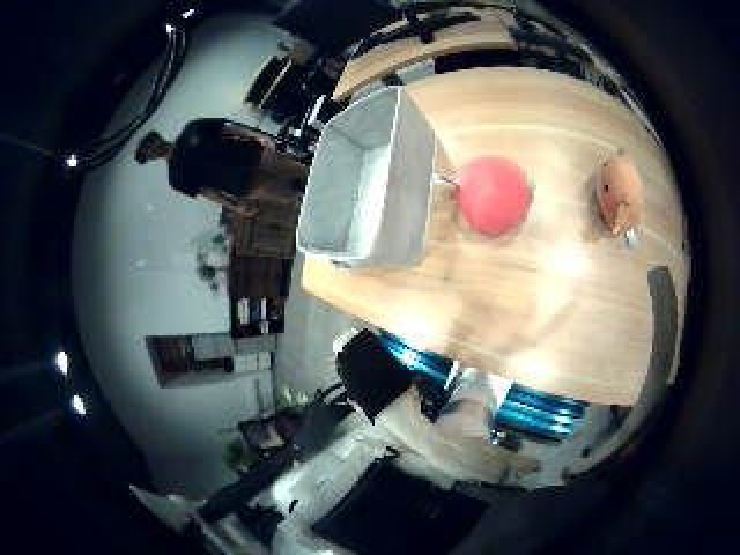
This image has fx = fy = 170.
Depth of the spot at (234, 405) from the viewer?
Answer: 2.213 m
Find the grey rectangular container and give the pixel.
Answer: (371, 179)
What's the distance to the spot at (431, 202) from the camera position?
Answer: 0.343 m
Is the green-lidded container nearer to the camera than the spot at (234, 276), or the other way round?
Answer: green-lidded container not visible
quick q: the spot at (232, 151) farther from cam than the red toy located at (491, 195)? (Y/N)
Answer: Y
